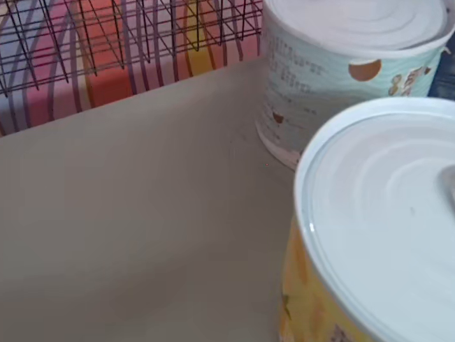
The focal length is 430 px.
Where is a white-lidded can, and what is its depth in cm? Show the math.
Pixel: (360, 14)
Endpoints: (268, 56), (437, 63)
Size in pixels = √((437 - 268)² + (63 - 56)²) = 169 px
Actual size ≈ 6.2 cm
Distance from the camera = focal length × actual size / size in pixels = 430 × 6.2 / 169 = 15.8 cm
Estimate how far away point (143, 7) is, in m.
0.400
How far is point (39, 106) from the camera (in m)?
0.408
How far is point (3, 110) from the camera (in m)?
0.394
